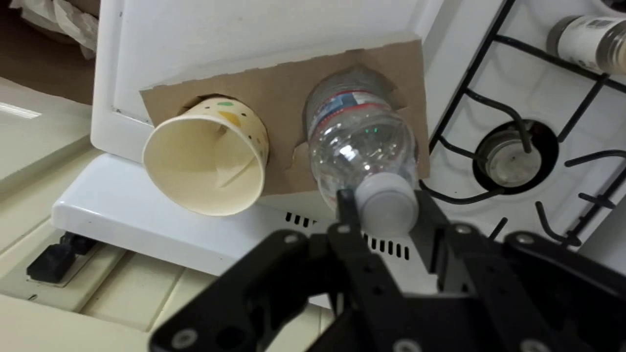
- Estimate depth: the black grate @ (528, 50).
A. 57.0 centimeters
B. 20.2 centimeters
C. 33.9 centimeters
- C. 33.9 centimeters
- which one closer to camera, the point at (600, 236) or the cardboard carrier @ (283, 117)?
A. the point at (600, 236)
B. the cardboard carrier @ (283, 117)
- B. the cardboard carrier @ (283, 117)
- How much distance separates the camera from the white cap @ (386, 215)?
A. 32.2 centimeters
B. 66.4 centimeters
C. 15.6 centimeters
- C. 15.6 centimeters
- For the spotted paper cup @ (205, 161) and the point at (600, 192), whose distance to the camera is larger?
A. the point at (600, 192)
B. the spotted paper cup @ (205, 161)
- A. the point at (600, 192)
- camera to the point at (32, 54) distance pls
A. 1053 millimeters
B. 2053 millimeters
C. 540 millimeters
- C. 540 millimeters
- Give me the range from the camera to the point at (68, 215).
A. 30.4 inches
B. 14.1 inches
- B. 14.1 inches
